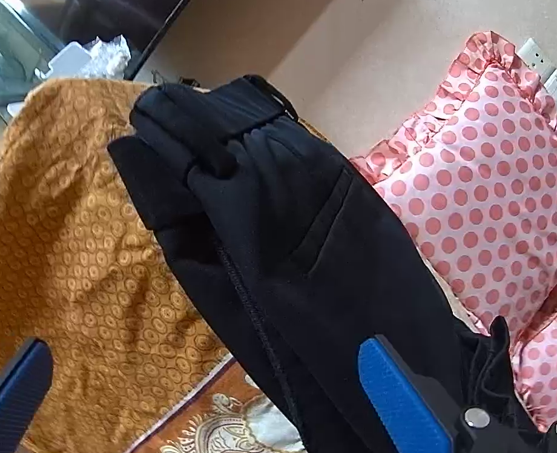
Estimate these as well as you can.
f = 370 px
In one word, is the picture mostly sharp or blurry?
Sharp

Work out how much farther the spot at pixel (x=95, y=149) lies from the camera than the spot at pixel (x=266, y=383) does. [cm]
4.2 cm.

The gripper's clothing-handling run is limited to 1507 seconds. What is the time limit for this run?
1507 seconds

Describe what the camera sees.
A pair of black pants lies across a patterned orange-brown cloth, with pink polka-dot ruffled cushions to the right. Blue gripper pads show at the lower edges. A pale wall and some white and clear plastic-looking items are at the top.

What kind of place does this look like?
It looks like a bed or a similar covered surface inside a home, beside a plain wall.

